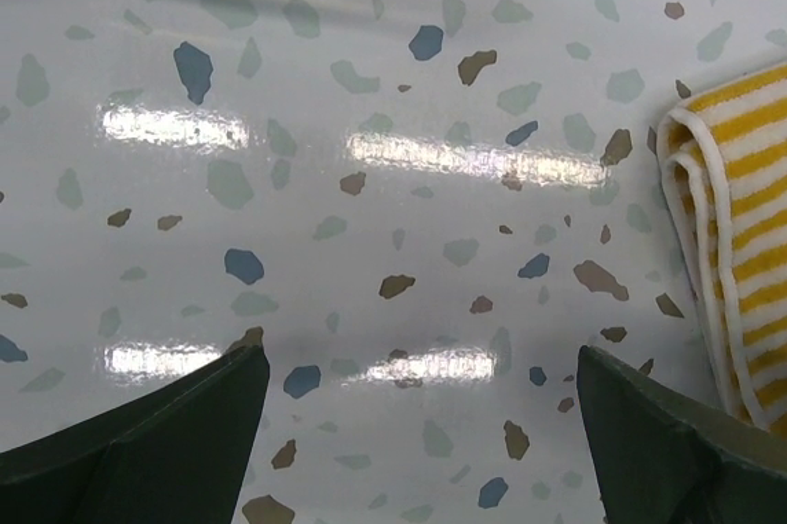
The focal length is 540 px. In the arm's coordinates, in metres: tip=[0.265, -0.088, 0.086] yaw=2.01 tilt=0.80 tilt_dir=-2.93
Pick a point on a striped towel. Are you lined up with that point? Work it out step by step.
Striped towel: pixel (768, 156)
Spot straight below the gripper: (385, 317)
Offset right in the picture: about 0.163 m
Offset up in the picture: about 0.068 m
Picture right, in the arm's axes = (cos(yaw), sin(yaw)) = (cos(2.01), sin(2.01)) = (-0.425, 0.905)
Picture up, in the arm's axes = (-sin(yaw), cos(yaw)) = (-0.905, -0.425)
Move = offset right * picture right + offset up * picture up = 0.163 * (-0.425, 0.905) + 0.068 * (-0.905, -0.425) = (-0.131, 0.119) m
New position = tip + move = (0.265, -0.088) + (-0.131, 0.119) = (0.134, 0.031) m
Distance to move = sqrt((-0.131)^2 + 0.119^2) = 0.177 m
Lined up (within 0.02 m)? 0.177 >= 0.02, so no
